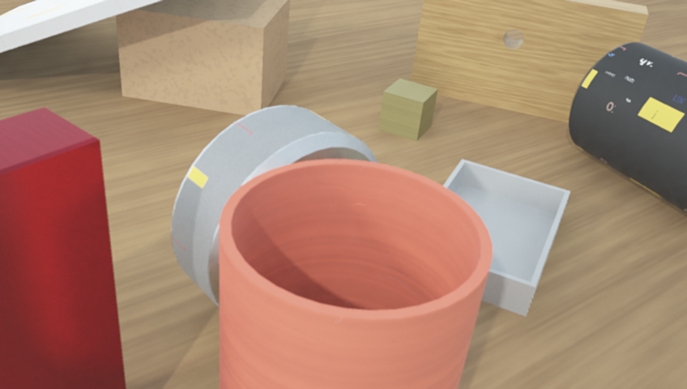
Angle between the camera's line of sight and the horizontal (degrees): 32
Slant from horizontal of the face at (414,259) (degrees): 90
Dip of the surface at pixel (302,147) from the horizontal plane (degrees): 45
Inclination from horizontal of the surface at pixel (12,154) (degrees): 0
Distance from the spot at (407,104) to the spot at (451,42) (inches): 3.3
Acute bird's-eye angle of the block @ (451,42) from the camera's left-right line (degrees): 18
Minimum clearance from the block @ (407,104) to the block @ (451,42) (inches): 2.0
